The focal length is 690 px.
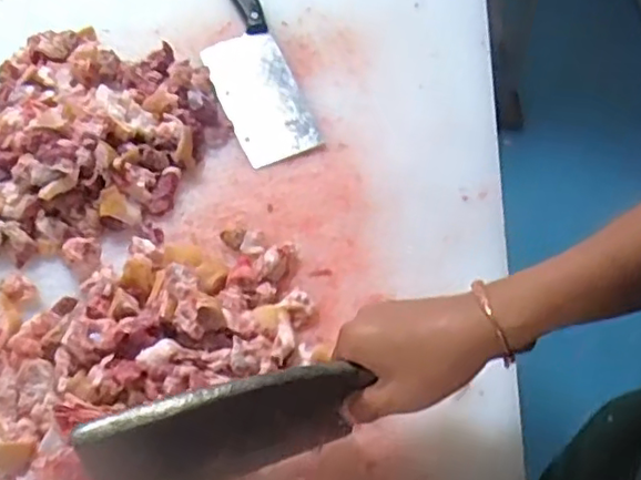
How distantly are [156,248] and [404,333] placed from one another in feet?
0.856

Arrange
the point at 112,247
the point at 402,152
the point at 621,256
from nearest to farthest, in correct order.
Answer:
the point at 621,256 → the point at 112,247 → the point at 402,152

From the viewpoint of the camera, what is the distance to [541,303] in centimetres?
45.7

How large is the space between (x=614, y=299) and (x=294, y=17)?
56.1cm

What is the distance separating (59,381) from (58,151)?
0.708 feet

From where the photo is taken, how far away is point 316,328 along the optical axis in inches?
24.08

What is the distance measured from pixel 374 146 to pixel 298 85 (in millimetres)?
111

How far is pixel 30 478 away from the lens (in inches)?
20.23

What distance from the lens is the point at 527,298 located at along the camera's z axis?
1.508ft

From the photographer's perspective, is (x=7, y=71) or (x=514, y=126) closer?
(x=7, y=71)

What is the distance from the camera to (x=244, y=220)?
0.661 metres

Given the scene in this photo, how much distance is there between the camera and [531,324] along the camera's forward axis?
0.456 metres

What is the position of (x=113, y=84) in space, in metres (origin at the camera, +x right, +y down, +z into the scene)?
(-0.228, -0.172, 0.747)

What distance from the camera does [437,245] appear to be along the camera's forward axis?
67.0 centimetres

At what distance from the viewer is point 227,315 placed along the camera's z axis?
0.593m

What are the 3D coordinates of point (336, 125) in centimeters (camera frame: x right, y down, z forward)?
(1.7, -12.2, 73.5)

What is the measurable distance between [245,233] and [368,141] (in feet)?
0.567

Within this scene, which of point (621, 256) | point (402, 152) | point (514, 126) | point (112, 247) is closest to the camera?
point (621, 256)

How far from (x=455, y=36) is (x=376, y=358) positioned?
0.454 m

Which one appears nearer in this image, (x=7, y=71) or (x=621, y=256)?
(x=621, y=256)

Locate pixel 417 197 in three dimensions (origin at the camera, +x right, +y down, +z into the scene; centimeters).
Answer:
(9.7, -4.2, 69.6)

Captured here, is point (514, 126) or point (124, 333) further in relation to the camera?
point (514, 126)

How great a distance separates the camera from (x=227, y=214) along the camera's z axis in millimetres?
680
